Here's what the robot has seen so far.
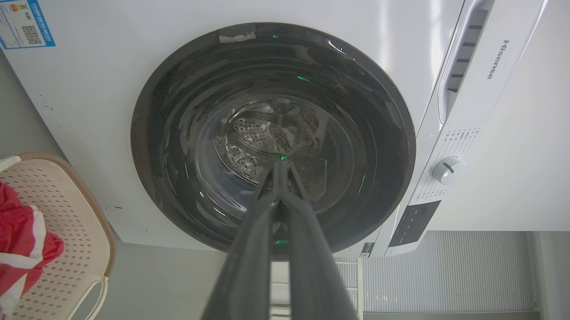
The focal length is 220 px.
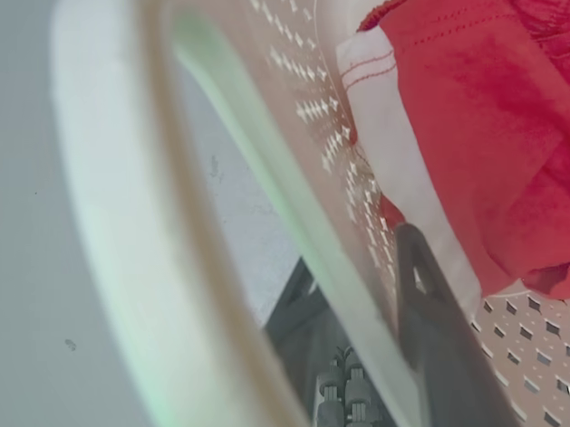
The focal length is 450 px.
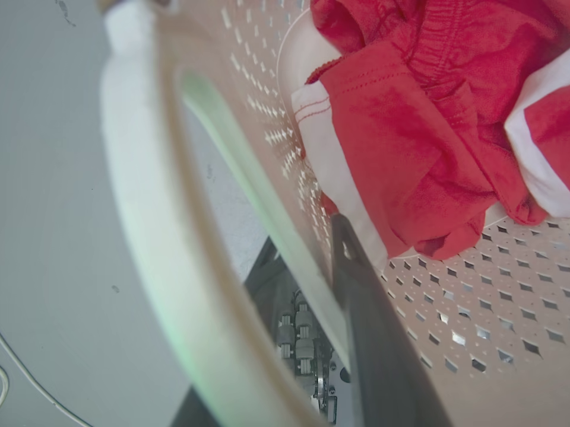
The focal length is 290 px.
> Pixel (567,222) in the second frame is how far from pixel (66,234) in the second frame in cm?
45.9 cm
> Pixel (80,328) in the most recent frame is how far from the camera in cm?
51.0 cm
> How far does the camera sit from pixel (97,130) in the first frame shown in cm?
41.3 cm
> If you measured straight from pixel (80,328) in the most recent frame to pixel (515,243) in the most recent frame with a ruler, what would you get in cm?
61.3 cm
